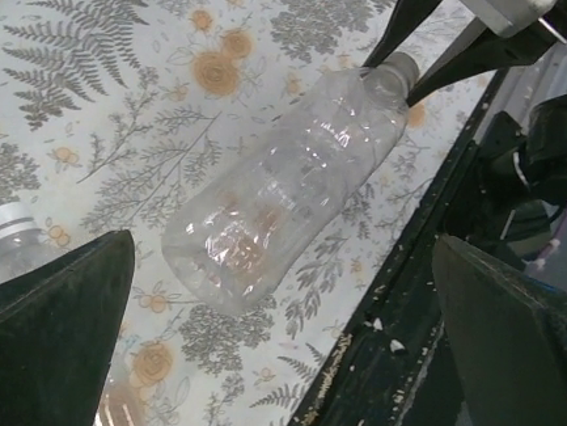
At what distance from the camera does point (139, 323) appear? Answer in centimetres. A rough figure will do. Approx. 38 cm.
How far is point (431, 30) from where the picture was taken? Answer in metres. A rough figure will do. Approx. 0.60 m.
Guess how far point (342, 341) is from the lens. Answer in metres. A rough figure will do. Approx. 0.45 m.
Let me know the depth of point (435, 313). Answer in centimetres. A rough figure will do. Approx. 50 cm.
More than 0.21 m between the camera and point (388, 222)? Yes.
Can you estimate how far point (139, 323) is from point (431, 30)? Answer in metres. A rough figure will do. Approx. 0.47 m.
